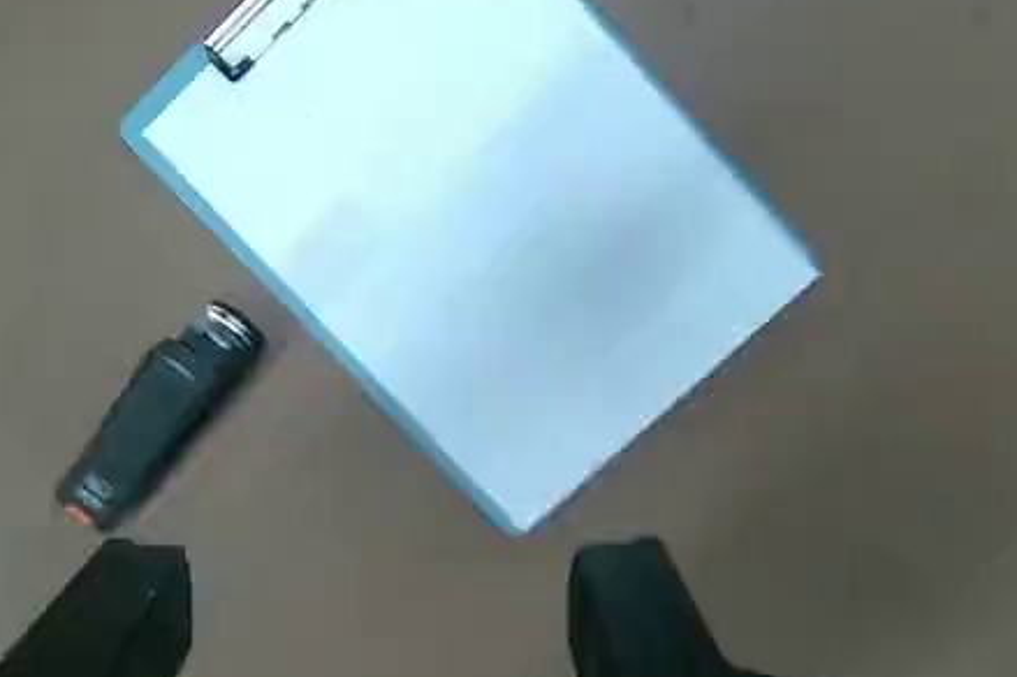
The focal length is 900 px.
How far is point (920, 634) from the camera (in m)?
0.495
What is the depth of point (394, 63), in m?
0.458
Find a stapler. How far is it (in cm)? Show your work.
Pixel: (165, 420)
Endpoints: (72, 516), (241, 313)
Apparent size = sqrt((241 - 72)^2 + (516 - 313)^2) = 264 px
Actual size: about 13.1 cm
Depth = focal length * actual size / apparent size = 900 * 13.1 / 264 = 44.7 cm
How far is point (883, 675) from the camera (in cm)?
49.9
